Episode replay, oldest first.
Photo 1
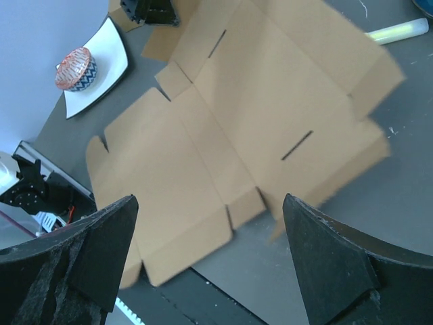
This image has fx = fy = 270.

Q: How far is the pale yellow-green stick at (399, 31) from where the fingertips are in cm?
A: Distance from the claw tips to the pale yellow-green stick at (399, 31) is estimated at 41.4 cm.
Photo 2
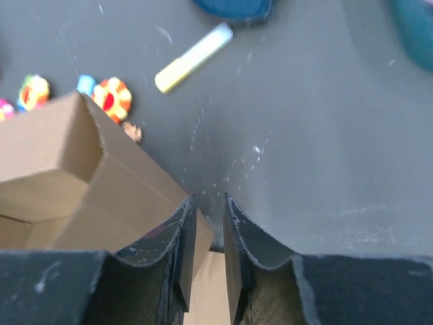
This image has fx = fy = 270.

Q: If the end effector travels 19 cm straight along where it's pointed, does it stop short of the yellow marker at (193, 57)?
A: yep
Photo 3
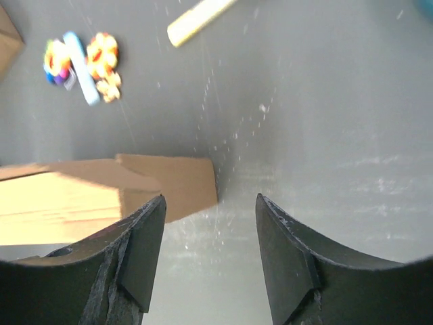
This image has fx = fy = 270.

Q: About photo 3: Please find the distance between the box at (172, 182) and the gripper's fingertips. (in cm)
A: Distance from the fingertips to the box at (172, 182): 11.9 cm.
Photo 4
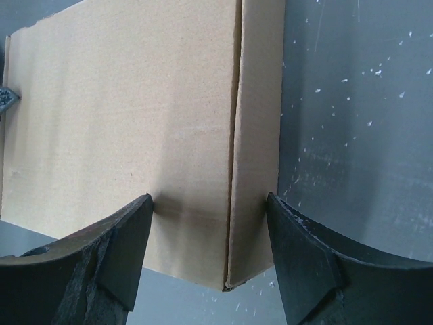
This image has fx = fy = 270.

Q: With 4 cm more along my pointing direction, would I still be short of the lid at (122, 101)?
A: yep
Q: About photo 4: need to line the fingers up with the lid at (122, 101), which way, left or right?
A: The lid at (122, 101) lies to the gripper's left.
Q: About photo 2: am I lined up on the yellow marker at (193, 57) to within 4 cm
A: nope
